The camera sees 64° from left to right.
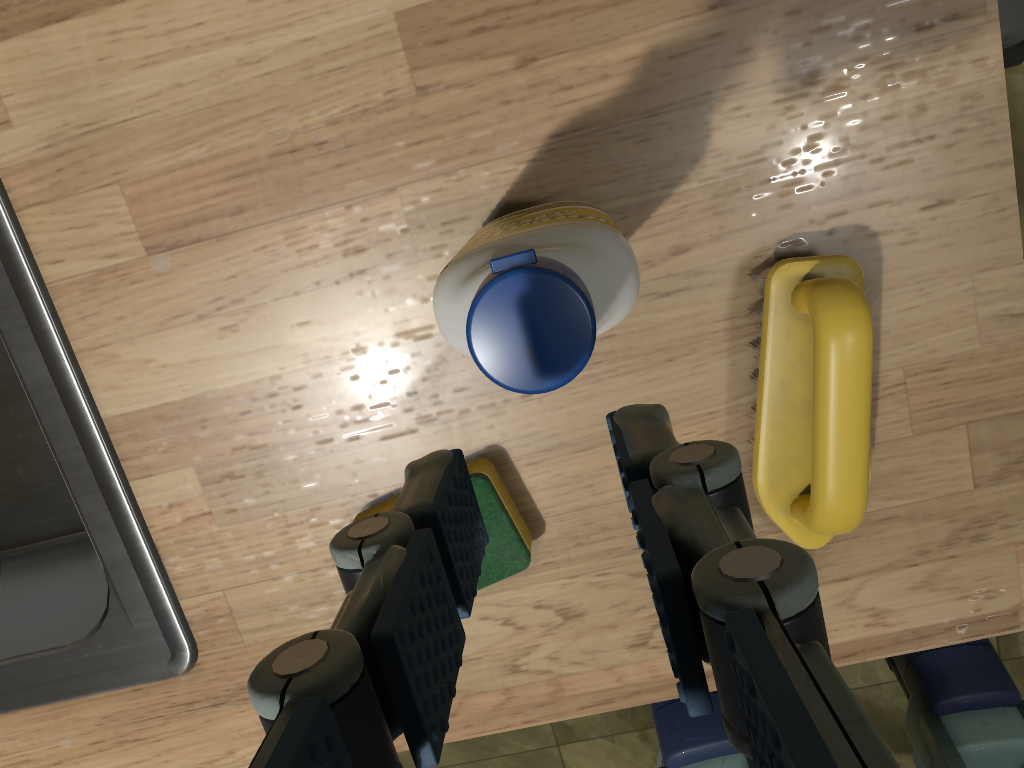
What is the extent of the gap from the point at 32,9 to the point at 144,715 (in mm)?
436

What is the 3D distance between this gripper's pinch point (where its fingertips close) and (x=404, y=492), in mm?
30

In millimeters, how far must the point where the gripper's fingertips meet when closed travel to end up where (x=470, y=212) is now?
306

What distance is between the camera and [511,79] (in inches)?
16.83

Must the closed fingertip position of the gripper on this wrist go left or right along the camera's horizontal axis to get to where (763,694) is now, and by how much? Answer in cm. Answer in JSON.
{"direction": "right", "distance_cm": 1.9}

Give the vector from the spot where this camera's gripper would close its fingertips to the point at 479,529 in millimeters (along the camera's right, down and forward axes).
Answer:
(-14, 6, 18)

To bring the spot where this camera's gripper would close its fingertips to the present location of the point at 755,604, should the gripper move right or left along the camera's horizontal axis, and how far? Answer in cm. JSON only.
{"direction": "right", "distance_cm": 2.3}

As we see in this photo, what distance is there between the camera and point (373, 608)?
0.13 m

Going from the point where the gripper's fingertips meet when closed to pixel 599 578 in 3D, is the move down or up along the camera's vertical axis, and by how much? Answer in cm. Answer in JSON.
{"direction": "down", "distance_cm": 9.3}

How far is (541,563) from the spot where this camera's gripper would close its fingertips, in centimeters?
34.7

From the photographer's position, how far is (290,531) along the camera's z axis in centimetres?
50.7

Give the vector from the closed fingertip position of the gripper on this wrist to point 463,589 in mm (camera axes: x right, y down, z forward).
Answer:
(-16, 13, -7)

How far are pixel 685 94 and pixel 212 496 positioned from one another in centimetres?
36.0

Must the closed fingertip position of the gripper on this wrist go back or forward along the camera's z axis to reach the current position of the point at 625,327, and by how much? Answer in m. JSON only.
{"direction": "forward", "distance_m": 0.293}

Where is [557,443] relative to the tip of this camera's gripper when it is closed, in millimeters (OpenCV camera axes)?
(20, 8, 314)

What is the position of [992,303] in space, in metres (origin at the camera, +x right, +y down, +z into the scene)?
(0.263, -0.044, 0.448)

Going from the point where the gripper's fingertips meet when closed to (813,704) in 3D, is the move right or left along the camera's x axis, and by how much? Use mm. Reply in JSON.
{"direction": "right", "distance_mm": 23}

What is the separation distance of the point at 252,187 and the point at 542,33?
0.578 ft

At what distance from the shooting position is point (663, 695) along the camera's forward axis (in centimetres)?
52.7

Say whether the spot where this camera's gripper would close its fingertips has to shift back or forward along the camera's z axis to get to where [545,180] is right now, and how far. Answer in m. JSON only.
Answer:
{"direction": "forward", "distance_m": 0.273}
